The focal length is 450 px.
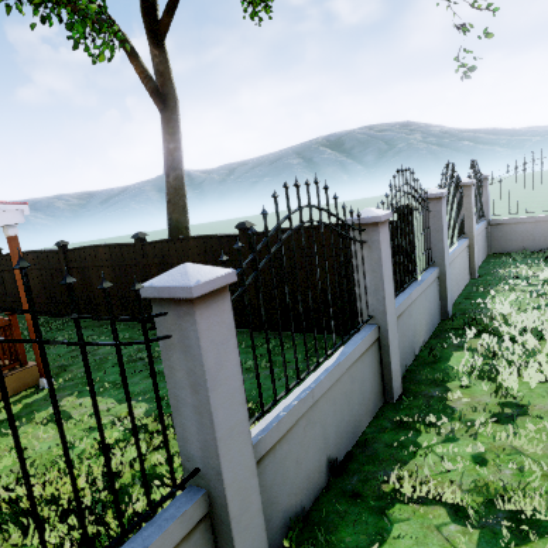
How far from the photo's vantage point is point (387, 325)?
5532 millimetres

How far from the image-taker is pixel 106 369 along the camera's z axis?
8.11 meters

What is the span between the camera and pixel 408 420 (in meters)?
5.13

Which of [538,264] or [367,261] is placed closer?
[367,261]

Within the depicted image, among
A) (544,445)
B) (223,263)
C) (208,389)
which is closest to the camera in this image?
(208,389)

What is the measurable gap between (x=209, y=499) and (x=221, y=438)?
1.52ft

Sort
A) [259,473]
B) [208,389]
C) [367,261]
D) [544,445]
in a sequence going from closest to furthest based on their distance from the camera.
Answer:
1. [208,389]
2. [259,473]
3. [544,445]
4. [367,261]

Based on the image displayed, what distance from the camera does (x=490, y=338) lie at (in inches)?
275

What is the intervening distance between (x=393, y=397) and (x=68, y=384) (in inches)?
212

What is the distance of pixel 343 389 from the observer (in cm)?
469

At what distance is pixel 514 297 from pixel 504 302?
1.62 ft

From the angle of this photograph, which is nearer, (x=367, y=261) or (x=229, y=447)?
(x=229, y=447)

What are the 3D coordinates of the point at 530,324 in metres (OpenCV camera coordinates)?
(4.09, 0.82, 7.59)

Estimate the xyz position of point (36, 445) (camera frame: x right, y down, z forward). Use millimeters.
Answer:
(-3043, 2196, 5512)

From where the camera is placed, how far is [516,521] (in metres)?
3.63

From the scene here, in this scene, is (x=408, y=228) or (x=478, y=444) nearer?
(x=478, y=444)

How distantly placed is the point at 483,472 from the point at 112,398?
508 cm

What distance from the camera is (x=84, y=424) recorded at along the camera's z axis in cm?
604

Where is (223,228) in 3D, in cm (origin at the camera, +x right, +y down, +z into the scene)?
(-536, -470, 4685)

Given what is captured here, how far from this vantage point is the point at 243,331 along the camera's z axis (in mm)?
9410

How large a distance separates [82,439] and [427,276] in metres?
5.84

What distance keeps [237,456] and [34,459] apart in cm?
370

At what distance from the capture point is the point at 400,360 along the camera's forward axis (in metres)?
6.37
